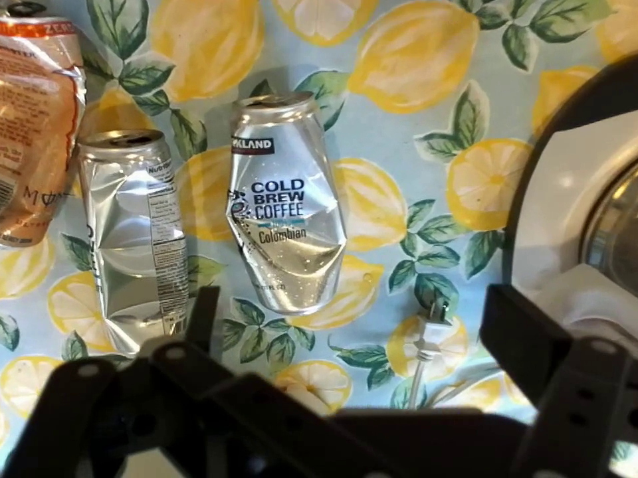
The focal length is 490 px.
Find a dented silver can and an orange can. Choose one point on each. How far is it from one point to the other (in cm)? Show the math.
Dented silver can: at (288, 206), depth ~ 32.2 cm
Orange can: at (16, 126), depth ~ 30.8 cm
Gap in the image plane ~ 17.9 cm
Depth gap = 32.2 - 30.8 = 1.4 cm
Total distance = sqrt(gap in the image plane**2 + depth gap**2) = sqrt(17.9**2 + 1.4**2) = 18.0 cm
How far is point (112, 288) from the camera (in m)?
0.33
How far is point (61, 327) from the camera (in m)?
0.40
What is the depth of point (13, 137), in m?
0.31
